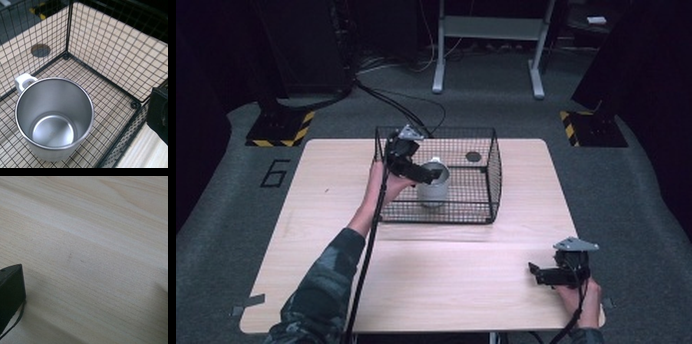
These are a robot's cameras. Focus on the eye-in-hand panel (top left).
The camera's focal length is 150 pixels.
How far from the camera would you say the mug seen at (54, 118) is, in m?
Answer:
0.243
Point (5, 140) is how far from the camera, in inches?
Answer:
9.1
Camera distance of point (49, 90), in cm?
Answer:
20.6
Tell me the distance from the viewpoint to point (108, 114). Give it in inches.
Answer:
11.5
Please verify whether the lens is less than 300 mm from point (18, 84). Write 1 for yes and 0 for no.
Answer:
1
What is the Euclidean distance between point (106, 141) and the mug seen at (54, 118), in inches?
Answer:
3.8
